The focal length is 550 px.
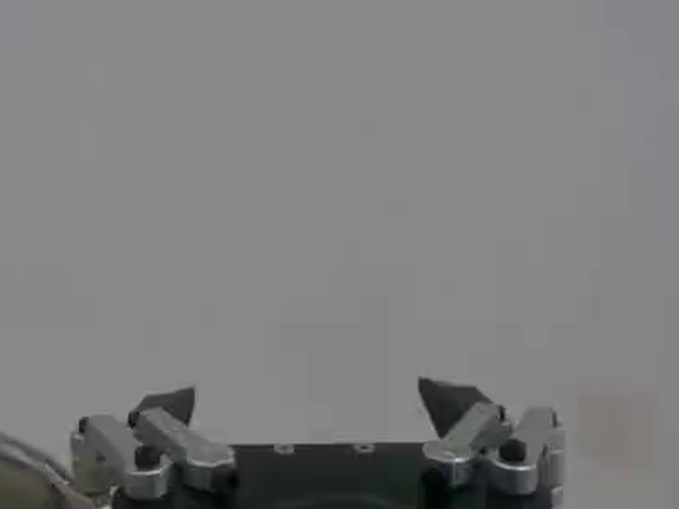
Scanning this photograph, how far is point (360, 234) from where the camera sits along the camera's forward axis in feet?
1.87

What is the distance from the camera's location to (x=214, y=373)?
22.50 inches

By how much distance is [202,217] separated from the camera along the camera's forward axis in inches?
23.38

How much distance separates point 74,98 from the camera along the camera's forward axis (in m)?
0.61

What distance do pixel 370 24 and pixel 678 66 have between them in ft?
0.99

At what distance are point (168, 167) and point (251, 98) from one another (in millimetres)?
120

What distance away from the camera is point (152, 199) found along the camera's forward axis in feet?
1.98

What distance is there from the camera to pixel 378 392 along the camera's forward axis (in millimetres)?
546

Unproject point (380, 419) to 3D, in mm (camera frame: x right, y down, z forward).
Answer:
(39, 162, 542)

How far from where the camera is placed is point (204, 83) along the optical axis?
61.2 centimetres

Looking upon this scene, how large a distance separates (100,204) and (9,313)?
0.541 feet

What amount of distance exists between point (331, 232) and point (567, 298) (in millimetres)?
234

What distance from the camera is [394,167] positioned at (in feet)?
1.89

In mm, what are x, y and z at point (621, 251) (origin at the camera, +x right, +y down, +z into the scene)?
(262, -3, 540)

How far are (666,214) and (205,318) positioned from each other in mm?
462

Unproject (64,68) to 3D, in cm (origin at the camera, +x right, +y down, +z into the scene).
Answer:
(-32.5, -22.0, 61.8)

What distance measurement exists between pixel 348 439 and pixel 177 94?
417mm

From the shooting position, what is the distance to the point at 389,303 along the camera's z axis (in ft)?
1.83
